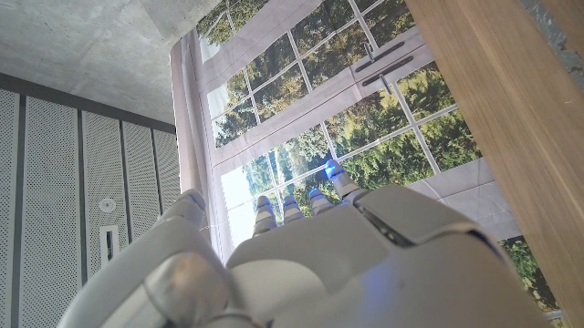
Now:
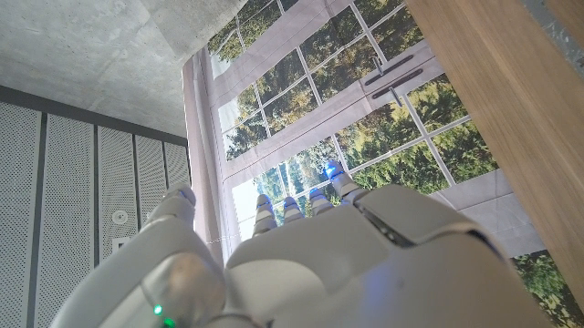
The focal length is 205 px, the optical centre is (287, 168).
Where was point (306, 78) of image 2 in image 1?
[296, 64]
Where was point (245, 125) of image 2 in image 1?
[235, 111]
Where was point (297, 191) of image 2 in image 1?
[286, 179]
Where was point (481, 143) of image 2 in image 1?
[466, 132]
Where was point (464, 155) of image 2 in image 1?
[450, 144]
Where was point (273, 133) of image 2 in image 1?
[263, 120]
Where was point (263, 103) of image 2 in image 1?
[253, 89]
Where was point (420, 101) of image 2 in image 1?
[409, 89]
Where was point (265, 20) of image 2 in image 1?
[256, 2]
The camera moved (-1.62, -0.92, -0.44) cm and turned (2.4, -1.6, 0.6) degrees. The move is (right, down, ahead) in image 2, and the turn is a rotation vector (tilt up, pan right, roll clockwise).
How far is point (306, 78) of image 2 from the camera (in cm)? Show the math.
In image 1: (296, 64)
Lens distortion: small, but non-square pixels can throw off triangulation
Estimated depth ≈ 66.5 cm
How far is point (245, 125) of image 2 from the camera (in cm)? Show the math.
In image 1: (235, 111)
Lens distortion: small
Corrected for the turn = (235, 111) rotated by (-2.4, 1.6, -0.6) degrees = (241, 121)
Parallax in x = 241 - 245 = -4 px, too small to triangulate
Estimated depth ≈ 75.9 cm
